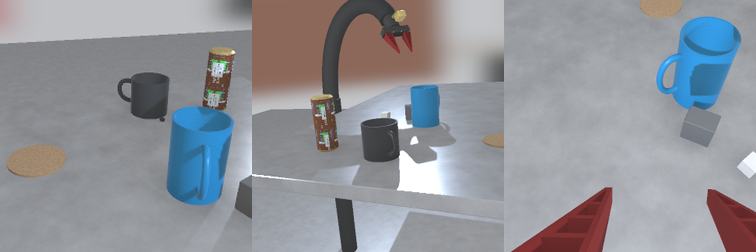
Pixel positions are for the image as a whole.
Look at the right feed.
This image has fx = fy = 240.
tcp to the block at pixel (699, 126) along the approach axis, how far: 0.225 metres
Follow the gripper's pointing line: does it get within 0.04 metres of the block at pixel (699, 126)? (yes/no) no
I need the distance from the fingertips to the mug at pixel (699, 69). 0.256 metres
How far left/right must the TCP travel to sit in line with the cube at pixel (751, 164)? 0.145 metres to the right
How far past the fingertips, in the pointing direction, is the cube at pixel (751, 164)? 0.207 metres
